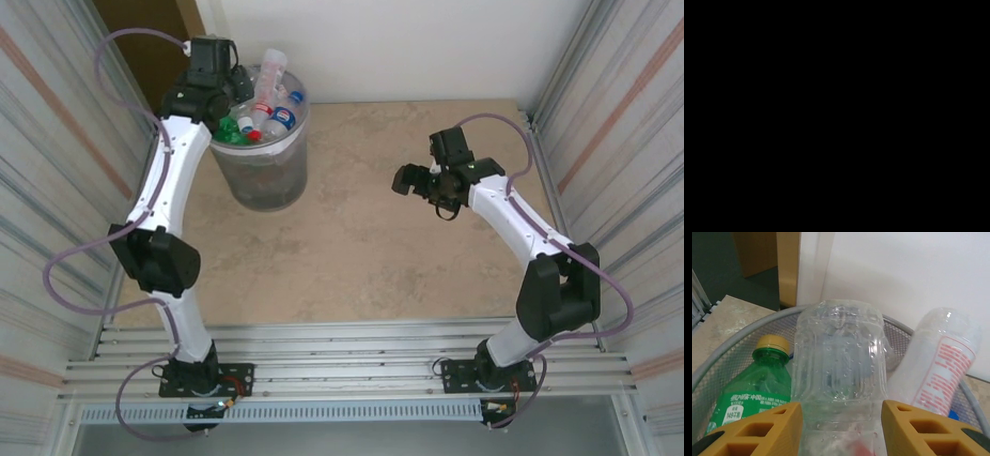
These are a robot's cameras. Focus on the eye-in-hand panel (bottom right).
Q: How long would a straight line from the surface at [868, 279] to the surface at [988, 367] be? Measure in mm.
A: My estimate is 442 millimetres.
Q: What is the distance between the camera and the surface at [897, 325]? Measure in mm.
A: The surface at [897, 325] sits about 206 millimetres away.
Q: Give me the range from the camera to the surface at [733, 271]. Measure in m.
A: About 1.471 metres.
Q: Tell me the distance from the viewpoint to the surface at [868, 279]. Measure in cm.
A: Maybe 39.5 centimetres.
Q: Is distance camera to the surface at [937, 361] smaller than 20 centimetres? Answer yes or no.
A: yes
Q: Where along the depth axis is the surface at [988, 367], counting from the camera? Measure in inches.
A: Roughly 20.5 inches from the viewpoint.
